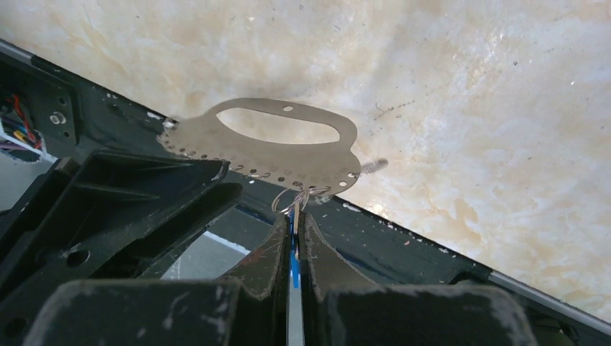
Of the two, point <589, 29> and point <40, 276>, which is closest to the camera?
point <40, 276>

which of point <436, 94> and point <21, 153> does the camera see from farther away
point <21, 153>

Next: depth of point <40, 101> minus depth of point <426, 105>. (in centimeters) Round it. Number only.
9

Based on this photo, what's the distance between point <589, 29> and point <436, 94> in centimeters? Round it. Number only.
9

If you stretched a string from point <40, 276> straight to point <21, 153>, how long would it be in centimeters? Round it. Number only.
34

